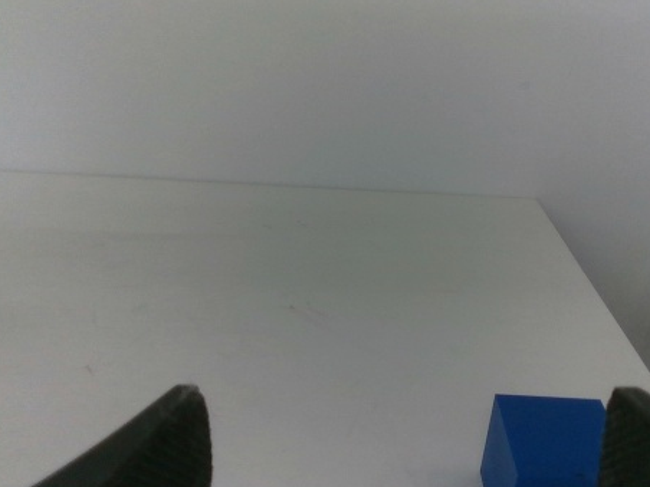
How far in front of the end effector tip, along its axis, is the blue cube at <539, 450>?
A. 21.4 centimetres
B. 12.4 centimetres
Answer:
B
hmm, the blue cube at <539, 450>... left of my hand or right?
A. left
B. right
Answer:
B
